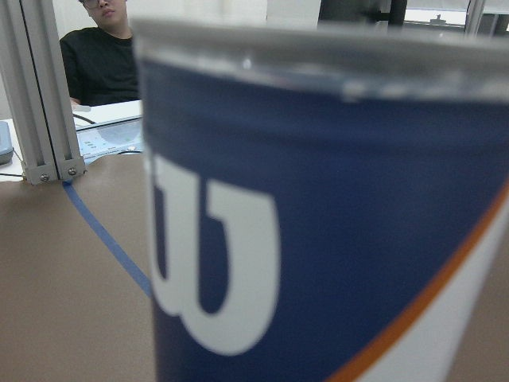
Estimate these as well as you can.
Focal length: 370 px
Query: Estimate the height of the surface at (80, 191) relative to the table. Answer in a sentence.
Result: Its height is 0mm.
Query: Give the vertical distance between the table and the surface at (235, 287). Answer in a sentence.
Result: Its height is 117mm.
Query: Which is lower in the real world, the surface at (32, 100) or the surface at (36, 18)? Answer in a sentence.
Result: The surface at (32, 100) is lower.
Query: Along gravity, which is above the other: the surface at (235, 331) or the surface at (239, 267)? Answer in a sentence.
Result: The surface at (239, 267) is higher.
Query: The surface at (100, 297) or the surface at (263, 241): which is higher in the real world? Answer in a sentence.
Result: The surface at (263, 241) is higher.
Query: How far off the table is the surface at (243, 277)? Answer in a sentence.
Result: Its height is 122mm.
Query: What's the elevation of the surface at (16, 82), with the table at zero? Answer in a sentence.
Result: Its height is 125mm.
